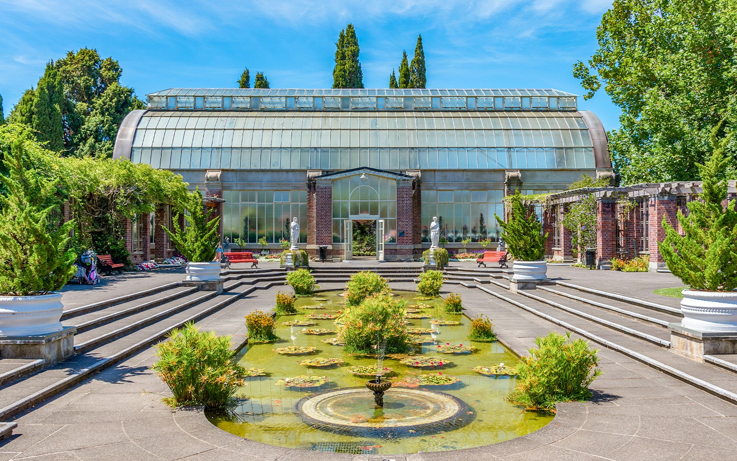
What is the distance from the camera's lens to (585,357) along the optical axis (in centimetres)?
758

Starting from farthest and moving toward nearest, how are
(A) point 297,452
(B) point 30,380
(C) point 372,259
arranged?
(C) point 372,259
(B) point 30,380
(A) point 297,452

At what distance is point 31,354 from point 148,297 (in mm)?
8545

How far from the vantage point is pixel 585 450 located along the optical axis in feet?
18.8

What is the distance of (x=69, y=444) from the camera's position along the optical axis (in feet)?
19.5

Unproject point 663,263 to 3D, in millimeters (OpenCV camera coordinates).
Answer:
(13255, 1477, 25281)

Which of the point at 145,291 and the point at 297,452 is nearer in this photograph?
the point at 297,452

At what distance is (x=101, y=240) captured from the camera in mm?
26312

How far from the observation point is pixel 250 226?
38.6 metres

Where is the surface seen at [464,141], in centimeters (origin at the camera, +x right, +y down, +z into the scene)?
(676, -631, 3988)

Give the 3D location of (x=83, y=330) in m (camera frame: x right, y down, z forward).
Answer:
(-5.95, 2.09, 11.75)

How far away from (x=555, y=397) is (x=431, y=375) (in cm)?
233

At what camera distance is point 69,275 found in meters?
9.65

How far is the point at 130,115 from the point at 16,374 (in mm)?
36794

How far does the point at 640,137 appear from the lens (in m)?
30.7

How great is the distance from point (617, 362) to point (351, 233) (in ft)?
86.0

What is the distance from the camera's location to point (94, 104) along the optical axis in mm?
51594

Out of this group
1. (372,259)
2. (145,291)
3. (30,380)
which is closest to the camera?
(30,380)

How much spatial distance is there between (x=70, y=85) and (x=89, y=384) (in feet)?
177

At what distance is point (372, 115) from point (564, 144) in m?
13.9

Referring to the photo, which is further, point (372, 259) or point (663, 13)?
point (372, 259)

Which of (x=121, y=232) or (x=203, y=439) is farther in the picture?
(x=121, y=232)

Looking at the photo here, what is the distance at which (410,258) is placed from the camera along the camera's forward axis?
117ft
